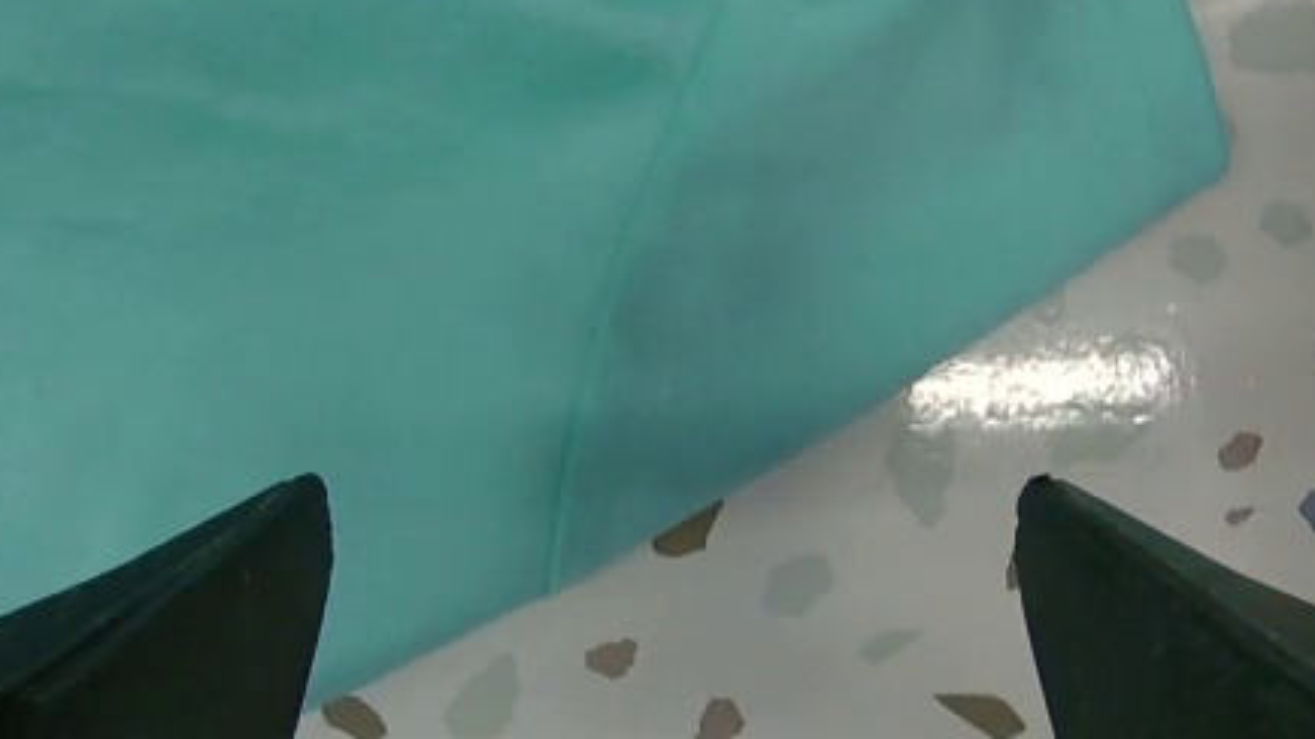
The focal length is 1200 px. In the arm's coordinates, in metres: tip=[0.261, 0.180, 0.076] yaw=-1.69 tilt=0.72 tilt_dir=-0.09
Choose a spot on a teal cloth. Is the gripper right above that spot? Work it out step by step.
Teal cloth: pixel (498, 71)
Going straight down, the gripper lands at: (682, 412)
Offset right in the picture ≈ -0.031 m
Offset up in the picture ≈ 0.059 m
Picture right, in the arm's axes = (cos(yaw), sin(yaw)) = (cos(-1.69), sin(-1.69)) = (-0.119, -0.993)
Picture up, in the arm's axes = (-sin(yaw), cos(yaw)) = (0.993, -0.119)
Move = offset right × picture right + offset up × picture up = -0.031 × (-0.119, -0.993) + 0.059 × (0.993, -0.119) = (0.062, 0.024) m
New position = tip + move = (0.261, 0.180) + (0.062, 0.024) = (0.323, 0.204) m
Distance to move = √(0.062² + 0.024²) = 0.066 m
Lined up (within 0.02 m)? 0.066 ≥ 0.02, so no
